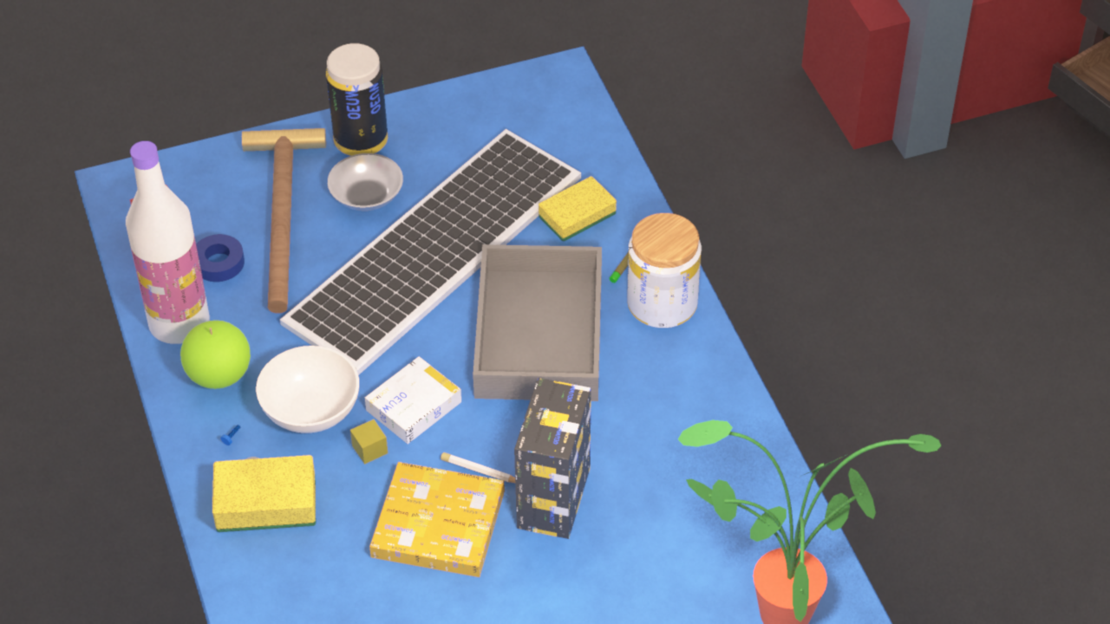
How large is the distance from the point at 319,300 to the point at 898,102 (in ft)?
5.207

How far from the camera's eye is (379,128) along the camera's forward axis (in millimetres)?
2920

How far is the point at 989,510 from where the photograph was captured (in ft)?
11.599

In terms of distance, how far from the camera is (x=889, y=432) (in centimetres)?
363.9

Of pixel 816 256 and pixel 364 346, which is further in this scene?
pixel 816 256

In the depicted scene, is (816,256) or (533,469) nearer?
(533,469)

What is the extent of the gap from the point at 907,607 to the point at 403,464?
1137mm

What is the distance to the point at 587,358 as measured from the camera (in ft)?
8.905

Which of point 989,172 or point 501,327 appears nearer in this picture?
point 501,327

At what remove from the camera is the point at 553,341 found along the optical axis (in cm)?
273.2

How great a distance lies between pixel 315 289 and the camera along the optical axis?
277.8 centimetres

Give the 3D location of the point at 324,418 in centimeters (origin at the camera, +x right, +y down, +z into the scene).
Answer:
(-27.7, 12.8, 265.5)

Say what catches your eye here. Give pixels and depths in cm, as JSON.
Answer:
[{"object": "bowl", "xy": [365, 181], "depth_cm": 291.2}, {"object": "jar", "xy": [663, 270], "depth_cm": 266.6}]

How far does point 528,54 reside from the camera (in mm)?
4241

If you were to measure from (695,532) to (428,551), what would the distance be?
1.014ft

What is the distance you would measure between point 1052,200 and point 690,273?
1497 millimetres

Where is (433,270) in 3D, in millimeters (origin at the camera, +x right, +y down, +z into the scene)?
(-154, -52, 2795)

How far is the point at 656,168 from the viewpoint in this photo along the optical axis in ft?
13.251
